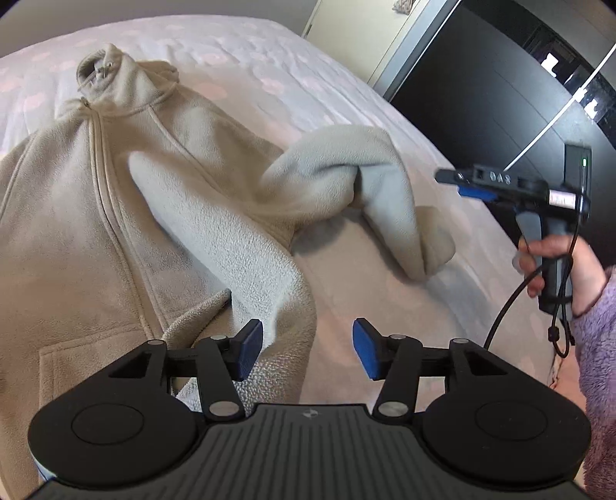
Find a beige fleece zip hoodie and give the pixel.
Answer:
(77, 215)

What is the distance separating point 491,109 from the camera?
1313 millimetres

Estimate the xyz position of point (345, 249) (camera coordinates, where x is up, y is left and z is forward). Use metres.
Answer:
(0.012, -0.047, 0.357)

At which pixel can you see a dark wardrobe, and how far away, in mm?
(481, 77), 1254 mm

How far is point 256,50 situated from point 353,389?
837mm

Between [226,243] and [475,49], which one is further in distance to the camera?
[475,49]

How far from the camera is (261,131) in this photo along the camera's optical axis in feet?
1.442

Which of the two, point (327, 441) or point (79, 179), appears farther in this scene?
point (79, 179)

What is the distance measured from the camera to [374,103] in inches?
27.79

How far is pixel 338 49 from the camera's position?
1832 mm

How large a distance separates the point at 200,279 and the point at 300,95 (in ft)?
1.663

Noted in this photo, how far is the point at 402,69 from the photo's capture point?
1.584 m

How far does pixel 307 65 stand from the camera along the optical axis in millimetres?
698

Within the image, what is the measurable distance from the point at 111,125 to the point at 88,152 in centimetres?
4.9

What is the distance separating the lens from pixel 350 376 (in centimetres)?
26.7

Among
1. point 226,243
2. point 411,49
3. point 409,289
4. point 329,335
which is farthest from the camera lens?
point 411,49

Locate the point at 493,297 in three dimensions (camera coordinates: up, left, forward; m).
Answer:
(-0.068, -0.336, 0.444)

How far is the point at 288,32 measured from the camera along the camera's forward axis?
0.904 metres

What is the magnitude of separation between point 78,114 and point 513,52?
1949 millimetres
